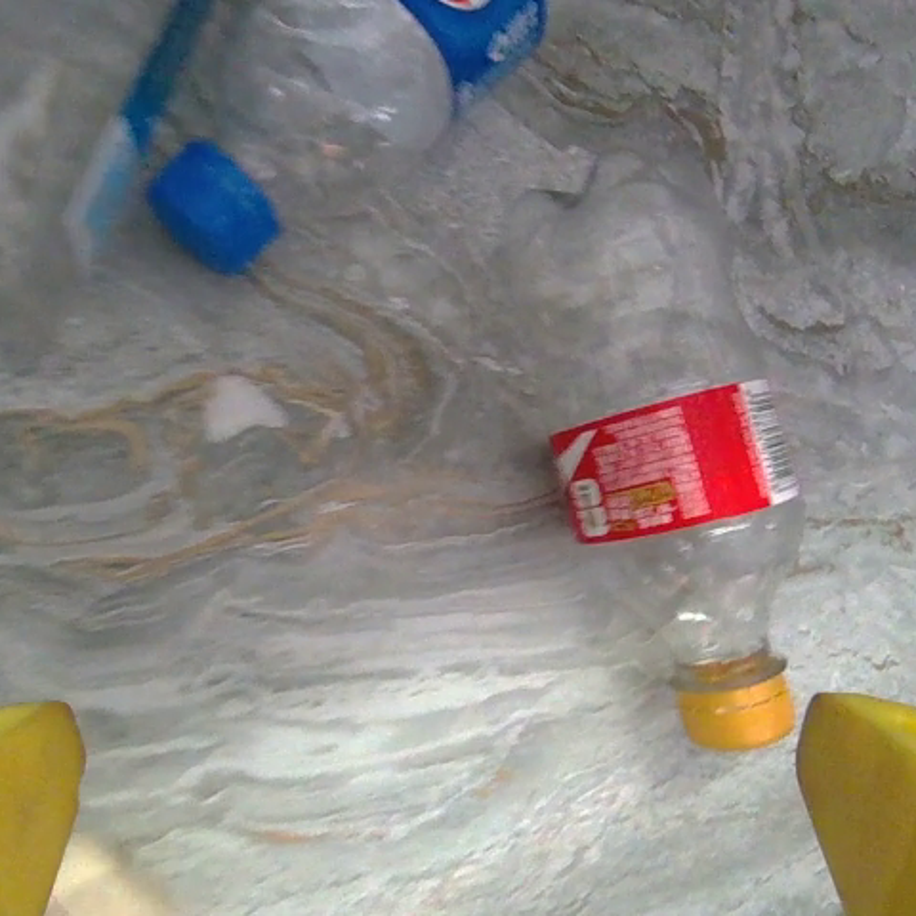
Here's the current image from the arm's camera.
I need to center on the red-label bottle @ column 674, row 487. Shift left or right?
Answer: Confirmed: right.
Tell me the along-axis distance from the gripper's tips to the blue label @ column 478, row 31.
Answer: About 14.6 centimeters along the axis.
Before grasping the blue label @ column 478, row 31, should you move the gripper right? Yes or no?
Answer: yes
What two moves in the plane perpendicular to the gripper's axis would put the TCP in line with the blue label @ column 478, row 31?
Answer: Move 1.0 centimeters to the right and 8.8 centimeters up.
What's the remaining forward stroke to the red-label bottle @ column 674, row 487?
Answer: Roughly 9.3 centimeters ahead of the tips.
